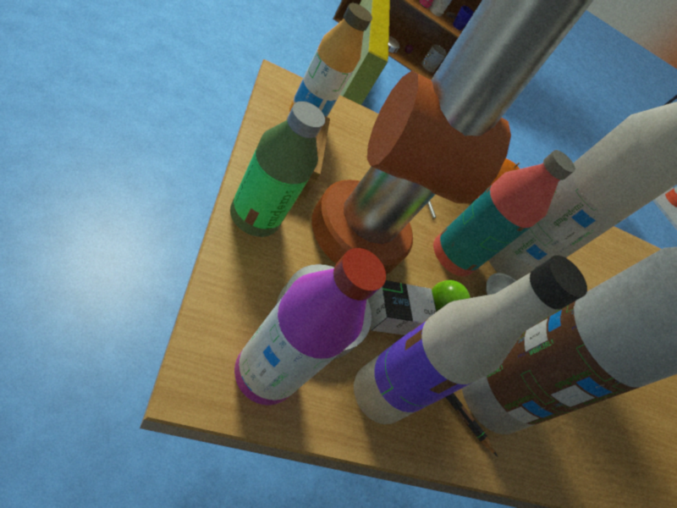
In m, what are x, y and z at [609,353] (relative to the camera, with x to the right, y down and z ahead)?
(0.215, 0.079, 0.375)

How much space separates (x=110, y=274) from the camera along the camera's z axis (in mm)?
1086

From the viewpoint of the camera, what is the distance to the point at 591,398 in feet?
1.347

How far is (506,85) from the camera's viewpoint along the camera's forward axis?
374 millimetres

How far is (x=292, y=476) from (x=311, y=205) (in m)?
0.718

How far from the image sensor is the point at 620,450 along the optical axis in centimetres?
56.8

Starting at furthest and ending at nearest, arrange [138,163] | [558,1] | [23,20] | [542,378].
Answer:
1. [23,20]
2. [138,163]
3. [542,378]
4. [558,1]

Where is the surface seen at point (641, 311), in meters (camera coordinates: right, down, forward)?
(0.225, 0.043, 0.352)

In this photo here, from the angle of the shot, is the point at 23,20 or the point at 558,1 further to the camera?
the point at 23,20

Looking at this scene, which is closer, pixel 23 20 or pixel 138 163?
pixel 138 163

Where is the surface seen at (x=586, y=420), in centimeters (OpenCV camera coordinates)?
(29.9, 20.0, 56.9)

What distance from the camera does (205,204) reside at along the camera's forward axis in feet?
4.306

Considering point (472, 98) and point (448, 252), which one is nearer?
point (472, 98)

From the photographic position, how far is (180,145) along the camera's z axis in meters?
1.388

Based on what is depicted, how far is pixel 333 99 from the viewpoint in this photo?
23.71 inches

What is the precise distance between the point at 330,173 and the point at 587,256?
1.531 feet

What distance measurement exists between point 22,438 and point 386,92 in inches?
70.08

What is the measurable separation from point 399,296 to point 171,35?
1.530m

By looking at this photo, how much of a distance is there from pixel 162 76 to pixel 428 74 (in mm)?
1336

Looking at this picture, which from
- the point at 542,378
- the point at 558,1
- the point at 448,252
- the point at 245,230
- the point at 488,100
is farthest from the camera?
the point at 448,252

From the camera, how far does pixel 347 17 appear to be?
0.528 meters

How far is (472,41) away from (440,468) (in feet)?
1.232

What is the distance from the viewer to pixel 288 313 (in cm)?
31.2
